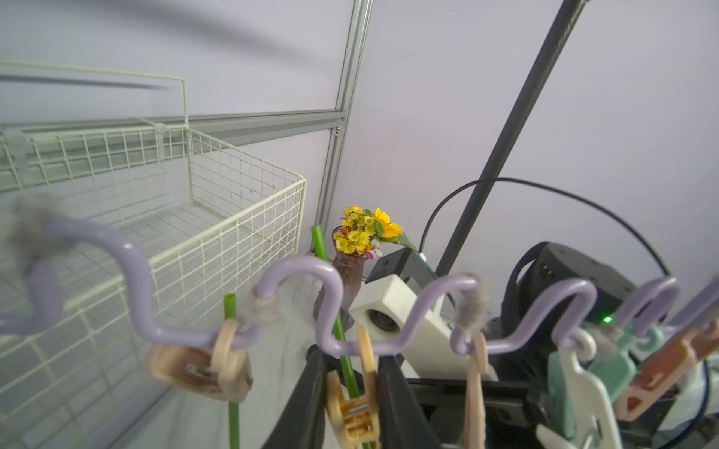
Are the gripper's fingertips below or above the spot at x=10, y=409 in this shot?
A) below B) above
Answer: B)
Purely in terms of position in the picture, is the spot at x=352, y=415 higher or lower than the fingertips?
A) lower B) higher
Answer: A)
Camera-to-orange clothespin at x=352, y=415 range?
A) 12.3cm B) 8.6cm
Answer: B)
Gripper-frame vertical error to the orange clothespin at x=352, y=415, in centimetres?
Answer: 0.6cm down
